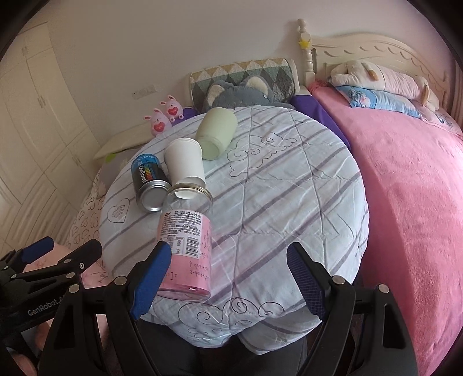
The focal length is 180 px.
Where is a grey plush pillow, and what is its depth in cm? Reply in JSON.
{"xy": [237, 92], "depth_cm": 85.2}
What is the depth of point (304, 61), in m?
0.83
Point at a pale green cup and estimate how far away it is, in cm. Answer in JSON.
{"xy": [217, 132], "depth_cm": 31.5}
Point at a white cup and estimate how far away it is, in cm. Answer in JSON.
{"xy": [185, 165], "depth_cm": 26.9}
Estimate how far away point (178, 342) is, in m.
0.30
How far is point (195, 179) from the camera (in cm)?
26.2
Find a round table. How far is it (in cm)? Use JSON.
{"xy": [289, 202], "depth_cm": 23.4}
